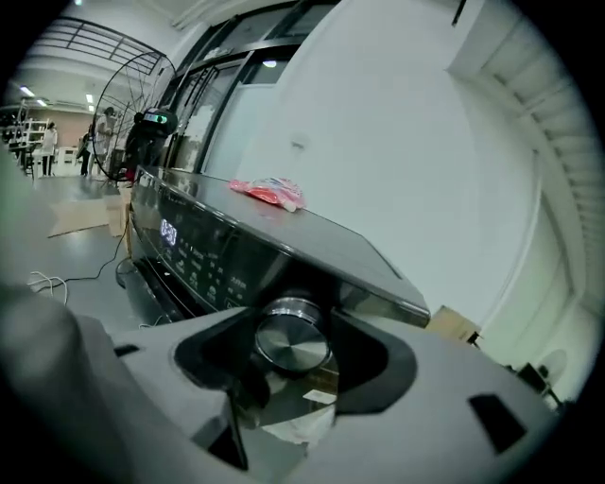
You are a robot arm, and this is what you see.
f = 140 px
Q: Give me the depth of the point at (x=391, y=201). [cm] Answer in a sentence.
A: It's roughly 69.6 centimeters from the lens.
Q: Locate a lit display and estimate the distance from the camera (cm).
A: (x=168, y=231), 13.3 centimeters
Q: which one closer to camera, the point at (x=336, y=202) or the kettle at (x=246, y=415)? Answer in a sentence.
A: I can't tell, because I don't see any kettle.
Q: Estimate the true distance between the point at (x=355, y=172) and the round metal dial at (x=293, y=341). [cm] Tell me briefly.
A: Estimated: 85.8 centimeters.
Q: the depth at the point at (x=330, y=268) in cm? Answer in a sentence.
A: Its depth is about 10.4 centimeters.
